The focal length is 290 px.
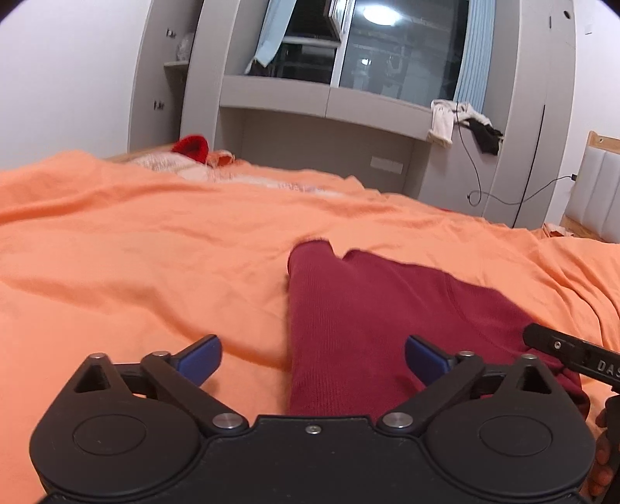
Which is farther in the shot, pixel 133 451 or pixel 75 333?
pixel 75 333

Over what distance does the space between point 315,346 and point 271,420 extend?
0.112m

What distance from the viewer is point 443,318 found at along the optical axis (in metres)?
0.254

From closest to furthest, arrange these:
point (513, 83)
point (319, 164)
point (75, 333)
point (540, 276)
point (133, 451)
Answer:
point (133, 451) → point (75, 333) → point (540, 276) → point (513, 83) → point (319, 164)

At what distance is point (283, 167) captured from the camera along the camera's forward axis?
7.207 ft

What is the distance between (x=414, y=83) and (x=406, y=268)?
2508mm

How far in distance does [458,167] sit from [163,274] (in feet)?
5.783

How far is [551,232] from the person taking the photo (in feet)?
3.353

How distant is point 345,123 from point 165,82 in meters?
1.430

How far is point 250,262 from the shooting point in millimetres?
339

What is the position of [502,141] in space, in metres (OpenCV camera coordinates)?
(1.165, -0.810, 1.438)

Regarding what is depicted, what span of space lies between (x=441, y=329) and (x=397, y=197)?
99.7 centimetres

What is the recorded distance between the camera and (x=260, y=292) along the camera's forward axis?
11.23 inches

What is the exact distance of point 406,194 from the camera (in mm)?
2019

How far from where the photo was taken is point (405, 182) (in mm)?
2098

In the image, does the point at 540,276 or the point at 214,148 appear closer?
the point at 540,276

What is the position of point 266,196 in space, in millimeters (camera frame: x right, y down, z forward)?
(-98, -133, 514)

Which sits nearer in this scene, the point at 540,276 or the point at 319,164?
the point at 540,276

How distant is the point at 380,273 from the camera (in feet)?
0.996

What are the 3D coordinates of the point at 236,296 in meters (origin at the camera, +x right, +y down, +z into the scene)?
(-0.078, 0.026, 0.262)

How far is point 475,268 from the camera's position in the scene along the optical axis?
430mm

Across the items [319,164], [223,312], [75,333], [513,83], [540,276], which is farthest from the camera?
[319,164]

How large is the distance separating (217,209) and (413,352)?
393 millimetres
